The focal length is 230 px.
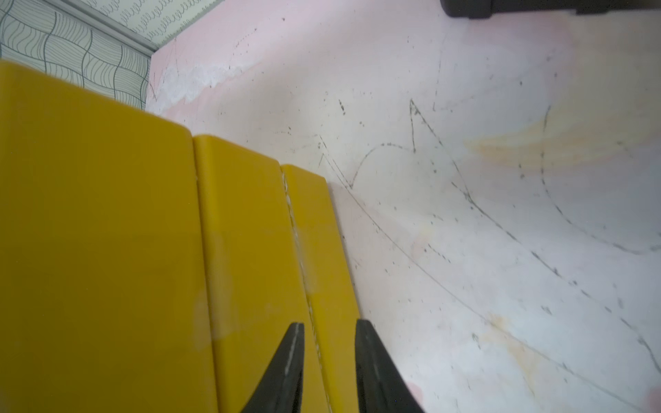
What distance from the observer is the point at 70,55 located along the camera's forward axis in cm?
51.1

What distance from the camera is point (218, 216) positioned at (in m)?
0.132

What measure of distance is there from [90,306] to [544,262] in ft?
0.835

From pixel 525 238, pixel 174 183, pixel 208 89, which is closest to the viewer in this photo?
pixel 174 183

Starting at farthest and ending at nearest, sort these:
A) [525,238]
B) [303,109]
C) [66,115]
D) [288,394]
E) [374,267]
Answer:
1. [303,109]
2. [374,267]
3. [525,238]
4. [66,115]
5. [288,394]

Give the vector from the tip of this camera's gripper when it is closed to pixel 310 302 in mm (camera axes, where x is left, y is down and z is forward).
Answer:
(13, 19, 79)

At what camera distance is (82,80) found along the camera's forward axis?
20.79 inches

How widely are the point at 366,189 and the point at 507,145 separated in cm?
12.1

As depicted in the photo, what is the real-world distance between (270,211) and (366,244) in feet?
0.364

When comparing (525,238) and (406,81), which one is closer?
(525,238)

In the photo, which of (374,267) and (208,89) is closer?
(374,267)

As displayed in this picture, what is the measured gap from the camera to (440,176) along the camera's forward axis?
206 mm

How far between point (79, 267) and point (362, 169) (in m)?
0.215

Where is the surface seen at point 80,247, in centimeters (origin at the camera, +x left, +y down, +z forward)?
(9.4, 1.6, 8.8)

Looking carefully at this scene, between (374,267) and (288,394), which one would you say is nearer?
(288,394)

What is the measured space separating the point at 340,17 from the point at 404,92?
5.34 inches

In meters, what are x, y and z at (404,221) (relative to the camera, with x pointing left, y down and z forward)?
(-0.073, 0.017, 0.219)

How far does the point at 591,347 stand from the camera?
148 mm

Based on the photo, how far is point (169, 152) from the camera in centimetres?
12.5

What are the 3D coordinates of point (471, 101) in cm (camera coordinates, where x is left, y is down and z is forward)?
(-12.4, -8.2, 19.9)

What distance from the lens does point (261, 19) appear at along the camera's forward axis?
0.370 meters

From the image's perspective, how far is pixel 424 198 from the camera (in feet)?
0.694

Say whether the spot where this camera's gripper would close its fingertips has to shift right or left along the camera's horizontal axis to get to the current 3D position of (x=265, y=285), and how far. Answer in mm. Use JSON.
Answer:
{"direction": "left", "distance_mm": 40}

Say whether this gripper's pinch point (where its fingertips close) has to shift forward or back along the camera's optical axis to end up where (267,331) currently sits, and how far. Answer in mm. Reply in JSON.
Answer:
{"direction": "forward", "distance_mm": 41}

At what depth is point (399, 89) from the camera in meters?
0.235

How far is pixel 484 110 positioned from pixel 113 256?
0.257 m

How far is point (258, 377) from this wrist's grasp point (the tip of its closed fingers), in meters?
0.059
